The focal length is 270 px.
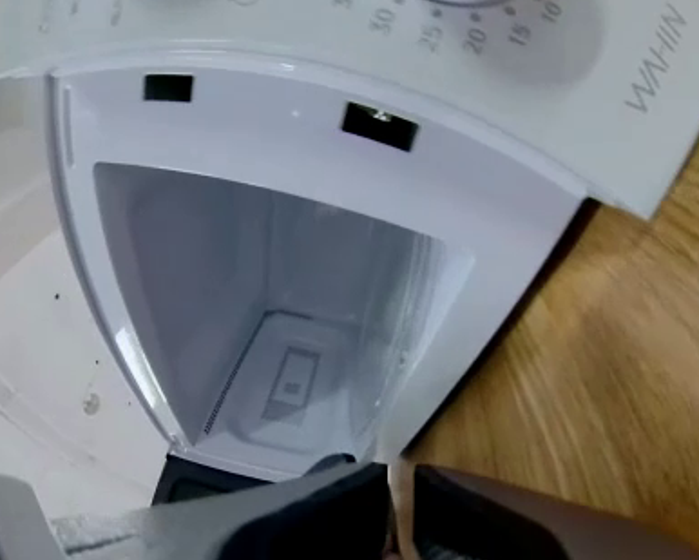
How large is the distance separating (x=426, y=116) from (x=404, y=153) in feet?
0.04

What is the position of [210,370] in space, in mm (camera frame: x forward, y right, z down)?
(297, -164, 99)

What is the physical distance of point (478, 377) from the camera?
155 mm

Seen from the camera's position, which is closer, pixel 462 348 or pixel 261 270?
pixel 462 348

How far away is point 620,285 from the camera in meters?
0.07

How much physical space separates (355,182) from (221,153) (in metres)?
0.05

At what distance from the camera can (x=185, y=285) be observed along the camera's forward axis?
0.23 metres

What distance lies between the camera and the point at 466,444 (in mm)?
143

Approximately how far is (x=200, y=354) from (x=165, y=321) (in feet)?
0.28

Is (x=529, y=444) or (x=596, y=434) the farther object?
(x=529, y=444)

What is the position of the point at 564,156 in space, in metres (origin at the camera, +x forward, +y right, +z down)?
(0.055, 0.052, -0.034)

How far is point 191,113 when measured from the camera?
0.297ft

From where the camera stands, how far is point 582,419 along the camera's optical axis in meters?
0.07

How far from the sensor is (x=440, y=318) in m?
0.13

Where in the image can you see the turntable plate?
(404, 519)

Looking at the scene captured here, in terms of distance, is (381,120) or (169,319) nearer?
(381,120)

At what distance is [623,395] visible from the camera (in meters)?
0.06

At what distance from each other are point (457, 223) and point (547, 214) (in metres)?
0.04
